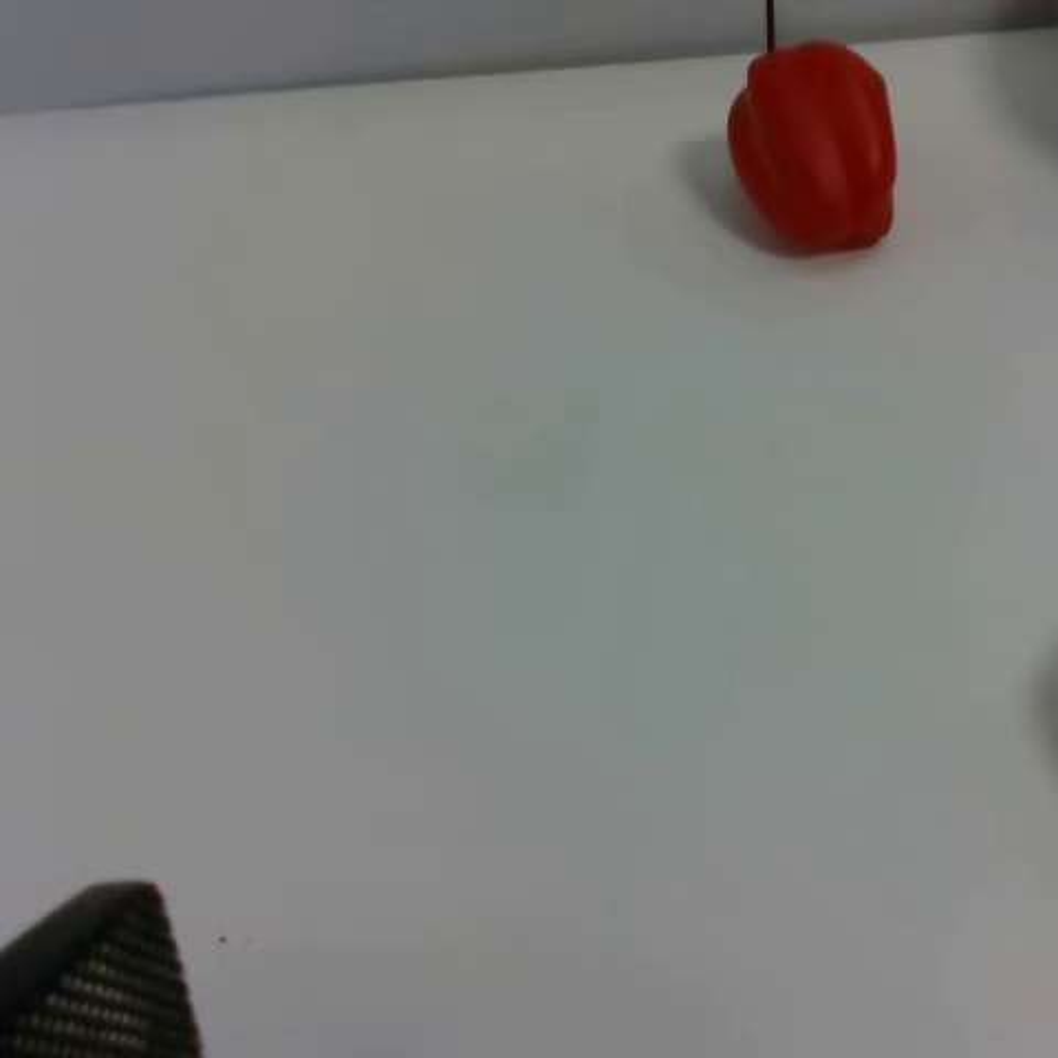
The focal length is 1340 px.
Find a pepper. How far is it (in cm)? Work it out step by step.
Location: (810, 115)
Edge pixels: (796, 47), (828, 249)
Size in pixels = √((828 - 796)² + (249 - 47)²) = 205 px
Real size ≈ 8.0 cm
Depth = focal length · real size / size in pixels = 1340 · 8.0 / 205 = 52.3 cm
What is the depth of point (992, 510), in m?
0.46
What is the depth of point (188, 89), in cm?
65.1
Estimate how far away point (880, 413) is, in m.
0.49
